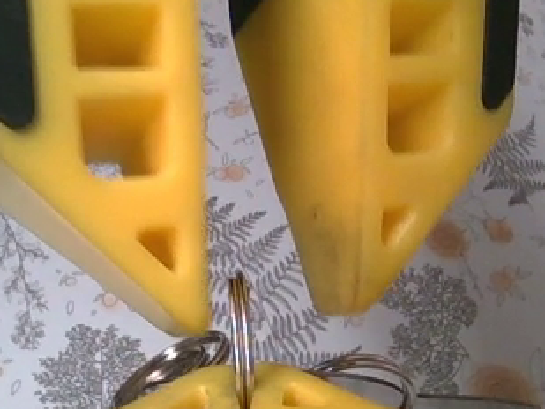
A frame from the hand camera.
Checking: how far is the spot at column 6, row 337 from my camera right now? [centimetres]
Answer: 37.7 centimetres
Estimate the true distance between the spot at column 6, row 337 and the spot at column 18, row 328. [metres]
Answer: 0.008 metres
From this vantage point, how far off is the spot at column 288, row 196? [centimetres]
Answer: 12.0 centimetres
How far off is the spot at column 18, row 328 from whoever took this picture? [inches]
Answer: 15.0 inches
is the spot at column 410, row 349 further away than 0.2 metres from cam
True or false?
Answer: true
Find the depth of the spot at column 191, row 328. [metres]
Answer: 0.090 metres
